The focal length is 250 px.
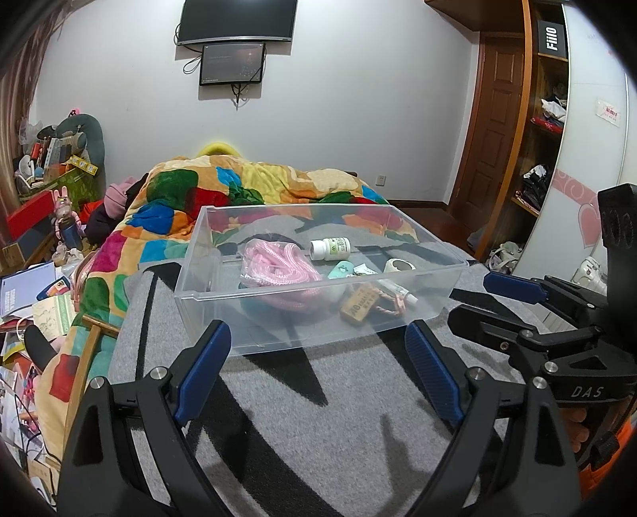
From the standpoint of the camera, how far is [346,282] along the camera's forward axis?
0.17 metres

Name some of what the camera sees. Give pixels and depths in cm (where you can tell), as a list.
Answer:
- mint green case (340, 270): 28.5 cm
- wooden tag (358, 304): 19.1 cm
- bagged pink rope (274, 262)
- white pill bottle (330, 248): 31.1 cm
- wardrobe (545, 119)
- colourful quilt (254, 187): 80.1 cm

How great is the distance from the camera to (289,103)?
4.695 feet

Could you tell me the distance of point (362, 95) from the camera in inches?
60.32

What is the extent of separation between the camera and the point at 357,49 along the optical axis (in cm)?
128.6

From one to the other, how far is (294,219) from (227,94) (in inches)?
59.31

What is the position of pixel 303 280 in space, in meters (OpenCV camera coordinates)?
(-0.014, 0.022, 0.225)

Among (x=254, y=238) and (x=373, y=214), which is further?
(x=373, y=214)

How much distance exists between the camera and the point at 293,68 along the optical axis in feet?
4.20

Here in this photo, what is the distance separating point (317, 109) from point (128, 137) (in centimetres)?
136.4

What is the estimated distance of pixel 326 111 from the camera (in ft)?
5.07

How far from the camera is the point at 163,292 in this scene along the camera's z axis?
23.5 cm

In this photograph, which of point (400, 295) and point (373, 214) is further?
point (373, 214)

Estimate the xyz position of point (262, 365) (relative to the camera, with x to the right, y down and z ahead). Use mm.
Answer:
(-46, 89, 183)

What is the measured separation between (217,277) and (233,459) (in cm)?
20.5

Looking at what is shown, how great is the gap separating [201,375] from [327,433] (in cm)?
11.3

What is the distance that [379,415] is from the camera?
0.498ft

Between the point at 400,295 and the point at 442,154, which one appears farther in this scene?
the point at 442,154
